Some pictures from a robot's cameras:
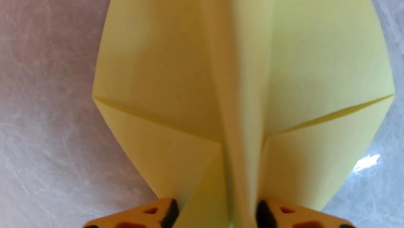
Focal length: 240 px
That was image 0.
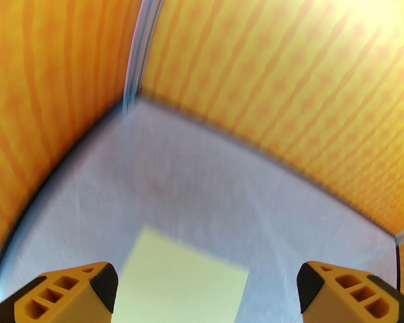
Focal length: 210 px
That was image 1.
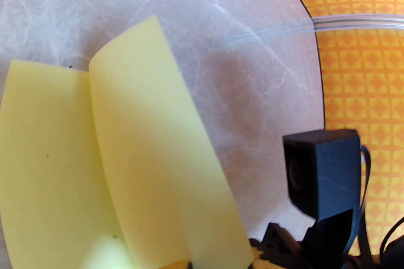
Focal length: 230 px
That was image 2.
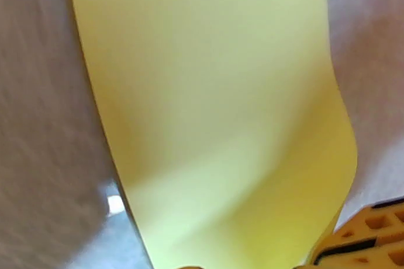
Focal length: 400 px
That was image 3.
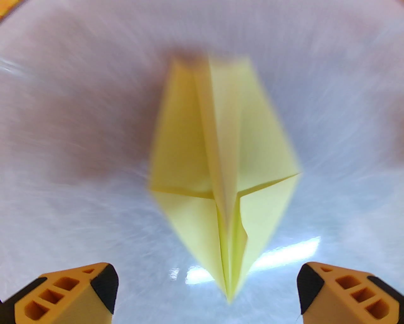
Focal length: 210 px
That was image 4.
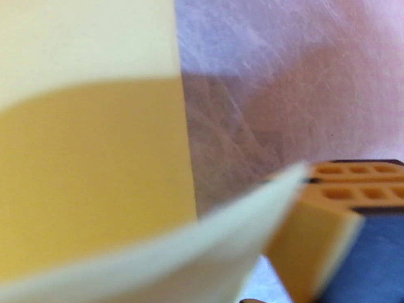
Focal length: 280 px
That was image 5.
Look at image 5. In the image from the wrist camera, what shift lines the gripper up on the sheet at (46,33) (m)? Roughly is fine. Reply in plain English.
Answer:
0.03 metres to the left and 0.09 metres up, roughly.
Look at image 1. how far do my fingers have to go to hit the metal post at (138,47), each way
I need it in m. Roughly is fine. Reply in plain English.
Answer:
The metal post at (138,47) is 0.11 metres to the left, 0.14 metres up and 0.41 metres forward.
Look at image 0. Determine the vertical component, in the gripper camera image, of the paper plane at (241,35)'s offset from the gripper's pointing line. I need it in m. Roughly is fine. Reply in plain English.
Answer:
Shift 0.06 metres up to line up.
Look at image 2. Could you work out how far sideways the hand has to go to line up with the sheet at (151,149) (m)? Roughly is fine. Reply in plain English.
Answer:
Should be 0.02 metres to the left.
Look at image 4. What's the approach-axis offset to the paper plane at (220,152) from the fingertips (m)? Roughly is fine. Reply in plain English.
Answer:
0.09 metres in the pointing direction.
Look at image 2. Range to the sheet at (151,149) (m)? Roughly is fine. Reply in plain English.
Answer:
It's about 0.08 metres away.
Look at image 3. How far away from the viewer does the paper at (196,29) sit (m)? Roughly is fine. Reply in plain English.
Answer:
Somewhere near 0.11 metres.
